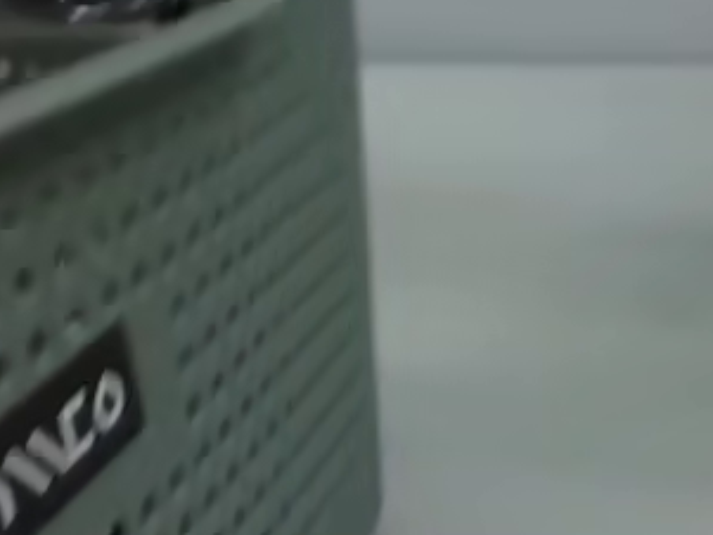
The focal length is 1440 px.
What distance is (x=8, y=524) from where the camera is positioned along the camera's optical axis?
0.214 metres

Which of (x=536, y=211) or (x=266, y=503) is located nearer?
(x=266, y=503)

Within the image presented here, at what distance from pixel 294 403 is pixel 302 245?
34 millimetres

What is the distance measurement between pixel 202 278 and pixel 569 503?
17.0cm

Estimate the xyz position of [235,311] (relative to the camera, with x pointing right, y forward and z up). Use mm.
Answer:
(-24, 280, -9)

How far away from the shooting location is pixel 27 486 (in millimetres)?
218

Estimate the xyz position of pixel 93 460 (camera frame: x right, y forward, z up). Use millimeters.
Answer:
(-43, 234, -32)

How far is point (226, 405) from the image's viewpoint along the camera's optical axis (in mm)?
277

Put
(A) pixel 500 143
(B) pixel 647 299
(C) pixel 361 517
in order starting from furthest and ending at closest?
(A) pixel 500 143, (B) pixel 647 299, (C) pixel 361 517

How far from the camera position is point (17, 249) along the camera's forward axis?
21.4 centimetres

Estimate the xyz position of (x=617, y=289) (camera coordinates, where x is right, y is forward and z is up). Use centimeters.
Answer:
(9.8, 54.3, -0.9)

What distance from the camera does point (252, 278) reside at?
0.942ft

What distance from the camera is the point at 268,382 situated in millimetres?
297

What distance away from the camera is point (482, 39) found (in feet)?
3.001

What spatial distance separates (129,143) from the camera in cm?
24.1

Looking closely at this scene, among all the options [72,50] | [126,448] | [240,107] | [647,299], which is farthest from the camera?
[647,299]

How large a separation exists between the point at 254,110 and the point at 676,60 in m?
0.627

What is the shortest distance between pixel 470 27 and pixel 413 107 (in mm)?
113

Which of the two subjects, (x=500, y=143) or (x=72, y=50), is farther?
(x=500, y=143)

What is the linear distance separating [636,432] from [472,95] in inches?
16.94

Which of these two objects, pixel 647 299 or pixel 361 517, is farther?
pixel 647 299

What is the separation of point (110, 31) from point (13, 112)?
0.207m

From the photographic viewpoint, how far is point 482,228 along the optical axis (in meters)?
0.620
